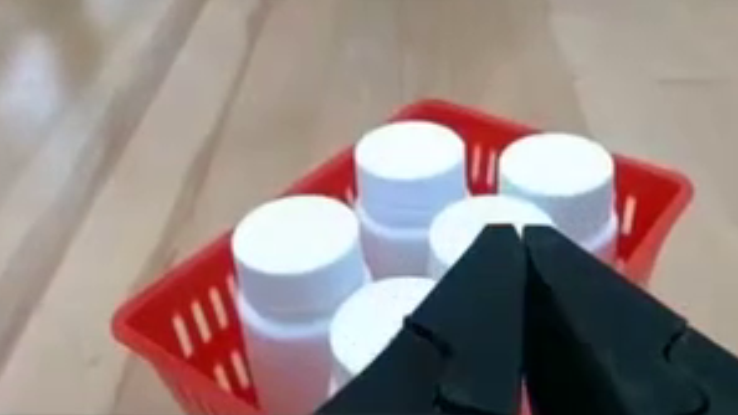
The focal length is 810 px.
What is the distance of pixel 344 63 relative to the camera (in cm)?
48.6

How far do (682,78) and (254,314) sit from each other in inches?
12.23

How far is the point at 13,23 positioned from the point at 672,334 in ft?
1.943

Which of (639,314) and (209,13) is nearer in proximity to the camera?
(639,314)

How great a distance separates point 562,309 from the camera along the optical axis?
8.0 cm

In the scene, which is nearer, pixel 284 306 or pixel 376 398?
pixel 376 398

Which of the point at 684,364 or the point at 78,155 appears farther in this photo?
the point at 78,155

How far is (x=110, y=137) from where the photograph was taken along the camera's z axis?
432 millimetres

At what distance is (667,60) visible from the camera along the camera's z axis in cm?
45.3

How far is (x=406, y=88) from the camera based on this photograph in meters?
0.453

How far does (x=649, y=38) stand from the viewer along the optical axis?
0.480 m

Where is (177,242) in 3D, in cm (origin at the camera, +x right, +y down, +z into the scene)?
(-8.1, 1.4, 35.6)

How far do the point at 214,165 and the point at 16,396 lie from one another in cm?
14.6

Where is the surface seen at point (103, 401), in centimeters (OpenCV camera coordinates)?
(-8.9, 6.5, 28.8)

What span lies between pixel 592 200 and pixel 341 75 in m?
0.258

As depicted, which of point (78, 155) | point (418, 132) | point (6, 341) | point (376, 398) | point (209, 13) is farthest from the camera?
point (209, 13)

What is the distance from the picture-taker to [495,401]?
0.203ft

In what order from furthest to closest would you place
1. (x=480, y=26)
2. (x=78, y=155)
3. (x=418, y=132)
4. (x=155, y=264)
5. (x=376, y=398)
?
(x=480, y=26)
(x=78, y=155)
(x=155, y=264)
(x=418, y=132)
(x=376, y=398)

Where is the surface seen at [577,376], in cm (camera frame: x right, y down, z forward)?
(2.0, 1.6, 7.5)

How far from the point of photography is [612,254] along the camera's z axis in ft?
0.828

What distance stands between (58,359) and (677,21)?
1.326 ft

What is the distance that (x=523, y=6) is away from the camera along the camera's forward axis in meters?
0.533

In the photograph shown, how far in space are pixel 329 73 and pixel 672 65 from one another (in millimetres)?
202
